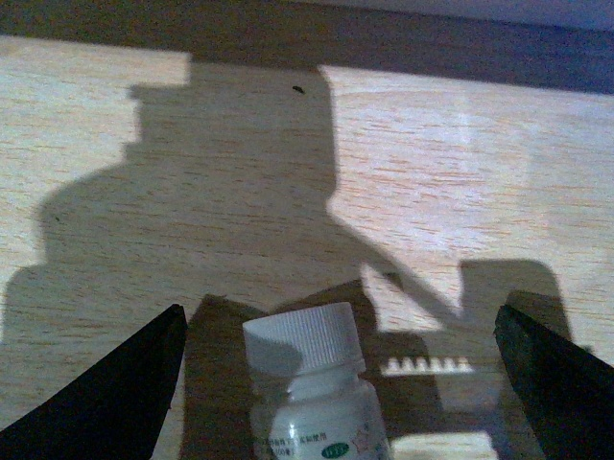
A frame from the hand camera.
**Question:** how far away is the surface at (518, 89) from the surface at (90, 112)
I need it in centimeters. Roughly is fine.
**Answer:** 14 cm

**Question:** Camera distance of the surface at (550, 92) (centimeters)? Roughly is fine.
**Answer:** 13 cm

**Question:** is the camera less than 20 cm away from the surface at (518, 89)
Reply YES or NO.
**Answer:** YES

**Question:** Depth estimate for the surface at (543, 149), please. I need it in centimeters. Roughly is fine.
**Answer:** 12 cm

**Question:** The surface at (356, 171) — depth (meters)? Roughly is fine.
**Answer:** 0.12 m

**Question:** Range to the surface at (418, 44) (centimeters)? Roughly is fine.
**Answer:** 13 cm

